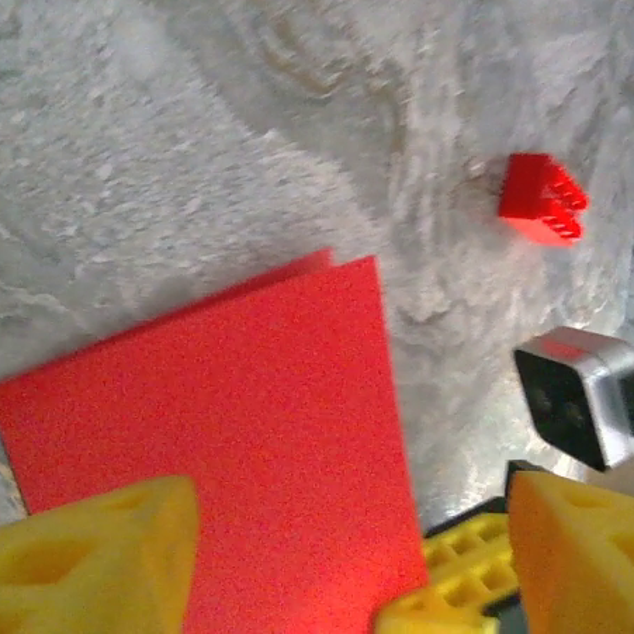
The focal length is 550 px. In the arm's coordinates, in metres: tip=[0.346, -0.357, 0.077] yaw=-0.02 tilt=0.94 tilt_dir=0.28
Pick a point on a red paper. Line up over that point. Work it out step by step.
Red paper: pixel (256, 394)
Spot straight below the gripper: (174, 426)
Offset right in the picture ~ 0.019 m
Offset up in the picture ~ 0.002 m
Picture right, in the arm's axes = (cos(yaw), sin(yaw)) = (cos(-0.02), sin(-0.02)) = (1.000, -0.020)
Picture up, in the arm's axes = (-sin(yaw), cos(yaw)) = (0.020, 1.000)
Move = offset right * picture right + offset up * picture up = 0.019 * (1.000, -0.020) + 0.002 * (0.020, 1.000) = (0.019, 0.002) m
Goal = tip + move = (0.346, -0.357) + (0.019, 0.002) = (0.365, -0.355) m
Length of the move = sqrt(0.019**2 + 0.002**2) = 0.019 m
Lined up already (within 0.02 m)? 0.019 < 0.02, so yes
